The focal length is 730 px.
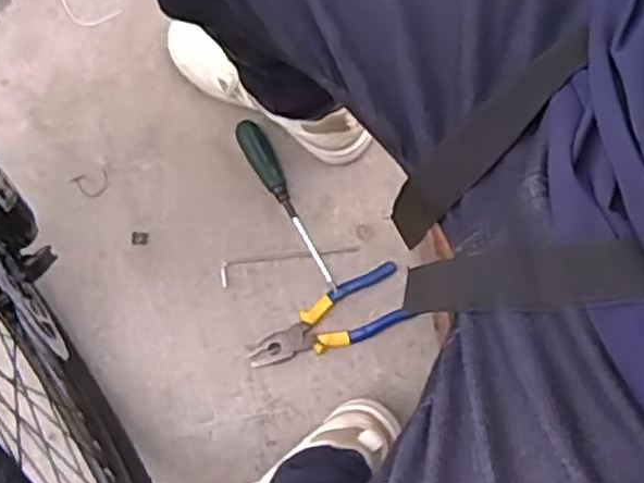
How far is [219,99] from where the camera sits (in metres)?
0.885

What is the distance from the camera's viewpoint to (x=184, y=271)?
85.7 cm

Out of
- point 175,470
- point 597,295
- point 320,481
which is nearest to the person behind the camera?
point 597,295

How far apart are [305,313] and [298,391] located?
87 millimetres

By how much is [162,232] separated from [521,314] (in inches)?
21.99

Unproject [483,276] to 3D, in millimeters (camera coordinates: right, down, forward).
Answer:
(92, 20, 421)

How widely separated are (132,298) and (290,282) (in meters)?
0.187

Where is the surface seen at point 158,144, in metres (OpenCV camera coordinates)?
(-0.200, -0.119, 0.887)

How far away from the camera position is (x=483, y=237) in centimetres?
42.7

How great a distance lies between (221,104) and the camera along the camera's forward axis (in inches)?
34.99

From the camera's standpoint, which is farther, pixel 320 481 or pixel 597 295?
pixel 320 481

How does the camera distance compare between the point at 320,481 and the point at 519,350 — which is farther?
the point at 320,481

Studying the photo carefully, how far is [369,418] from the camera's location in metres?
0.719

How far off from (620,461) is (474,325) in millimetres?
99

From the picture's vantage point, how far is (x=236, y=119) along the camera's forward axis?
888 mm

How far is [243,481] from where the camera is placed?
0.801 m

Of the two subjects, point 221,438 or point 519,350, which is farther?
point 221,438

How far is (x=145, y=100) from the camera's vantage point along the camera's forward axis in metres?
0.904

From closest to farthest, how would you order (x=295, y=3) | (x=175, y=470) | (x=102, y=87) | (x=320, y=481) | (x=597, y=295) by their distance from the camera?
(x=597, y=295), (x=295, y=3), (x=320, y=481), (x=175, y=470), (x=102, y=87)

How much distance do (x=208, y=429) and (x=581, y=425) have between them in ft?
1.727

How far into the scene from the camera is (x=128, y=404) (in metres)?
0.823

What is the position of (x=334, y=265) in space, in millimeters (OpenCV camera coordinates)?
(14, 28, 849)

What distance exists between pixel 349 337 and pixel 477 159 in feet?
1.397
